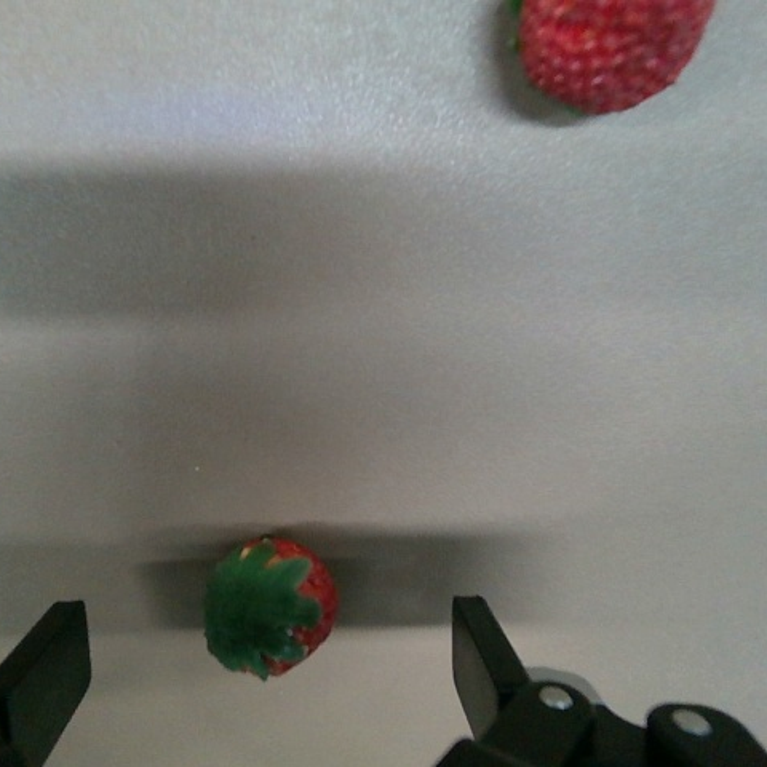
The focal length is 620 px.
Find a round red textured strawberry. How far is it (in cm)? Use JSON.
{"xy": [270, 595], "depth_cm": 14.1}
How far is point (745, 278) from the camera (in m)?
0.134
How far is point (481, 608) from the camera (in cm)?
14.0
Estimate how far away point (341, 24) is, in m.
0.116
